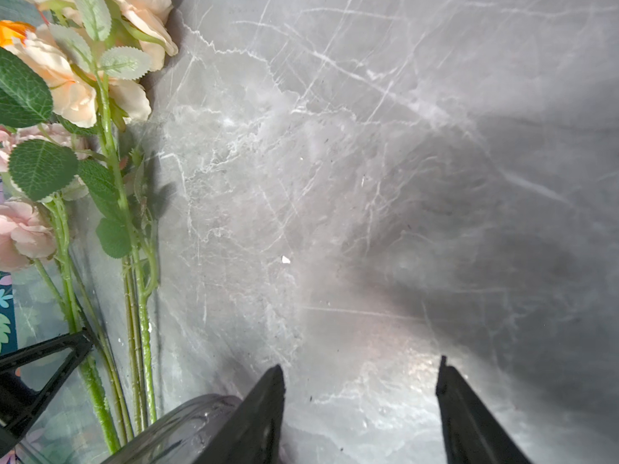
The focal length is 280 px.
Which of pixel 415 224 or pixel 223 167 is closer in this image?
pixel 415 224

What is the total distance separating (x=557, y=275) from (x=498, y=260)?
0.02 metres

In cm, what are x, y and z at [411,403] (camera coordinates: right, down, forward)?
(4.5, 7.0, 11.9)

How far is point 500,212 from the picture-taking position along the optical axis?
0.301 feet

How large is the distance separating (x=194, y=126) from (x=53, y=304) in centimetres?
38.0

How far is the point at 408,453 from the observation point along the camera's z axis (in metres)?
0.12

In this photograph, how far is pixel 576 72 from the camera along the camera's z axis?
0.246ft

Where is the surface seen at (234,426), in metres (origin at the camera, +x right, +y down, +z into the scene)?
(-0.016, 0.042, 0.071)

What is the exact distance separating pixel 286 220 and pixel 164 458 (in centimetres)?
12.8

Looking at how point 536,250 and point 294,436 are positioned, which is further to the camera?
point 294,436

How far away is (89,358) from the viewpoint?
33.5 cm

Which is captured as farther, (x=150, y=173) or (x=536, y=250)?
(x=150, y=173)

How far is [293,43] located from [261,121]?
43 millimetres

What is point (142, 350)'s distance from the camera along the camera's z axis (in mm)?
283

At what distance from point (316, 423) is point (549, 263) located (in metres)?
0.14

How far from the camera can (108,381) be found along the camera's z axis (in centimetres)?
33.1

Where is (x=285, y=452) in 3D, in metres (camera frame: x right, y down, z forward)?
(-0.012, 0.120, 0.173)

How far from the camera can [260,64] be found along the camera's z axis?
0.544 feet

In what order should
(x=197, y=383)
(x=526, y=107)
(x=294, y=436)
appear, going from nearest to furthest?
(x=526, y=107), (x=294, y=436), (x=197, y=383)

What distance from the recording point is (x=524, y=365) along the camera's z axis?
0.09 m

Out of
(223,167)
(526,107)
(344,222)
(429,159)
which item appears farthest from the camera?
(223,167)

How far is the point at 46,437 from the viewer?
1.613ft

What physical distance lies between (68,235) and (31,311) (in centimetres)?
25.1
